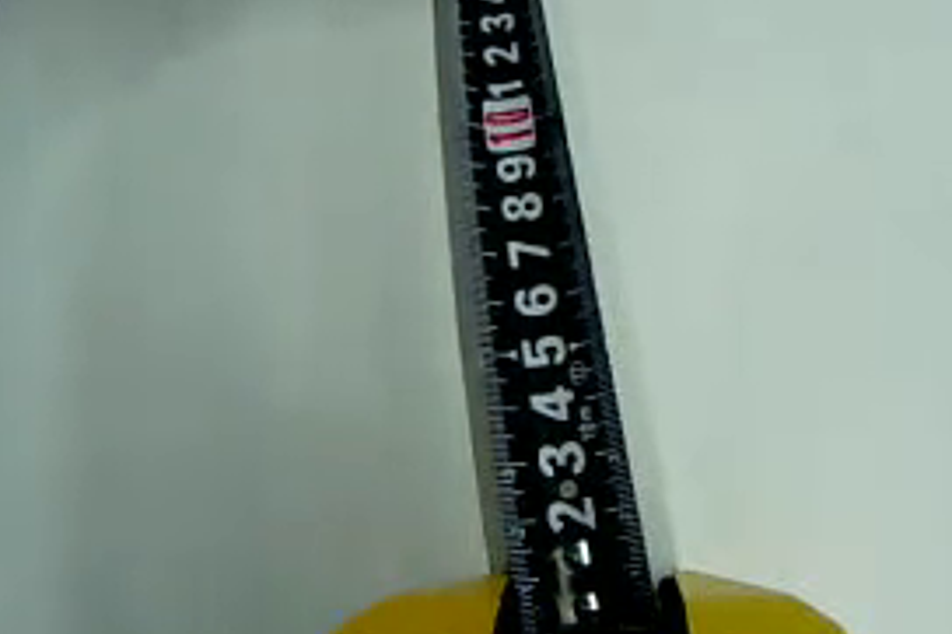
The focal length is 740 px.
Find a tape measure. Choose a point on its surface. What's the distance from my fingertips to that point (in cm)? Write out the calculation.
Where the fingertips would meet: at (589, 569), depth ≈ 12.5 cm
Tape measure: at (544, 394), depth ≈ 12.7 cm
Ahead = object depth − fingertip depth = 12.7 − 12.5 = 0.2 cm
Right of the fingertips ≈ -0.8 cm
Down from the fingertips ≈ -3.3 cm
Straight-line distance = √(ahead² + right² + down²) = √(0.2² + (-0.8)² + (-3.3)²) = 3.4 cm
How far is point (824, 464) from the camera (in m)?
0.134
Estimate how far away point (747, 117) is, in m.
0.170
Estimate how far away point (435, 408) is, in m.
0.141
